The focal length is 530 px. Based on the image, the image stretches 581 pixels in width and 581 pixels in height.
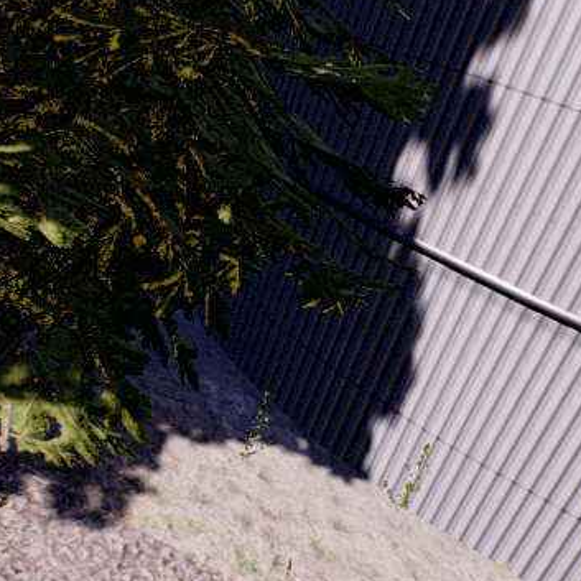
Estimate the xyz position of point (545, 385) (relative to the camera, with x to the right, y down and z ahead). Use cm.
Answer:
(257, 96, 494)

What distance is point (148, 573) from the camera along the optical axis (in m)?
4.10

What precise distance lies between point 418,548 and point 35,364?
4.11 metres

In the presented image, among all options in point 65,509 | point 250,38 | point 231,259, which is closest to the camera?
point 65,509

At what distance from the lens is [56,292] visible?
5.52 meters

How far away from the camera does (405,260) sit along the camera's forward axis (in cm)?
571

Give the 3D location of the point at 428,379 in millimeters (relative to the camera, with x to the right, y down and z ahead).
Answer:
(1544, 991, 5618)

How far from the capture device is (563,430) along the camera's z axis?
4.91 m

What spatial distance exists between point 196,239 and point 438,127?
8.99 ft

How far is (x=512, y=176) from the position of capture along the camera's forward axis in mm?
4975

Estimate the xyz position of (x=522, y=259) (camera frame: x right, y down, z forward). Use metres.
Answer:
(2.30, -0.30, 4.95)

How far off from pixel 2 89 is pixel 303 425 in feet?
16.0

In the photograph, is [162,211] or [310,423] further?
[310,423]

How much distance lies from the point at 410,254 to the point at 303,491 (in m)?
2.84

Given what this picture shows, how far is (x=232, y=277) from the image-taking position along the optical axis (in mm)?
5253

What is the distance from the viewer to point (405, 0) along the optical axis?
5.75 m

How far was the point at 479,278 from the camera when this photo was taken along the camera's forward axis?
204 inches

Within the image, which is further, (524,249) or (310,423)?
(310,423)

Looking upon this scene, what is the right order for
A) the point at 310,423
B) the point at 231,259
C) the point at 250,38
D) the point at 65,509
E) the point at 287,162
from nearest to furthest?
the point at 65,509 < the point at 250,38 < the point at 231,259 < the point at 310,423 < the point at 287,162

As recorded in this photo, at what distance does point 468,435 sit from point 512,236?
7.08ft

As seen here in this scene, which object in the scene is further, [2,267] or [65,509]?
[2,267]

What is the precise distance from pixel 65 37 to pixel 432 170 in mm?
3399

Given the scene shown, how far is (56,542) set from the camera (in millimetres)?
4141
